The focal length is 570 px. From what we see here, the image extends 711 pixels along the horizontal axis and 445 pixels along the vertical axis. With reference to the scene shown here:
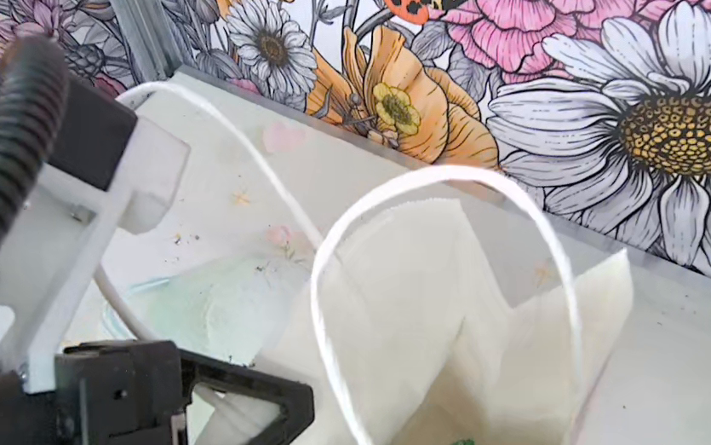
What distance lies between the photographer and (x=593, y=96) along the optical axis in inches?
18.84

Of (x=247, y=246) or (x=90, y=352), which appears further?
(x=247, y=246)

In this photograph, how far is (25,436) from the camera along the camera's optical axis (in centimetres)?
15.9

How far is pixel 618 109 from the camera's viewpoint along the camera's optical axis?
474 millimetres

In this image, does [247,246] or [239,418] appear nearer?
[239,418]

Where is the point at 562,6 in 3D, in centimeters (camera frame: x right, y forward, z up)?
(16.1, 44.5, 15.4)

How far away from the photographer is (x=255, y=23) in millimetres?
649

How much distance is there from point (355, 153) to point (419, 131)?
0.263 ft

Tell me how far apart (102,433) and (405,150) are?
1.730ft

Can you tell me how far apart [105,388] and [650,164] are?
0.476 meters

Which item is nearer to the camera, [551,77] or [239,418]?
[239,418]

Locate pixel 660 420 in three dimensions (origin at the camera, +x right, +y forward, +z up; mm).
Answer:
(250, 447, -151)

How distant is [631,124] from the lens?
1.564 ft

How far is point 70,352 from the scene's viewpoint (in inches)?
6.90

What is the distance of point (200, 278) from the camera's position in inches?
22.39

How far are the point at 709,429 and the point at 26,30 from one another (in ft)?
2.432

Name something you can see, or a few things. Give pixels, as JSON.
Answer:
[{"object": "white cord handle", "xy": [447, 182]}]

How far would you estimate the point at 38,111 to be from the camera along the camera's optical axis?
0.348ft
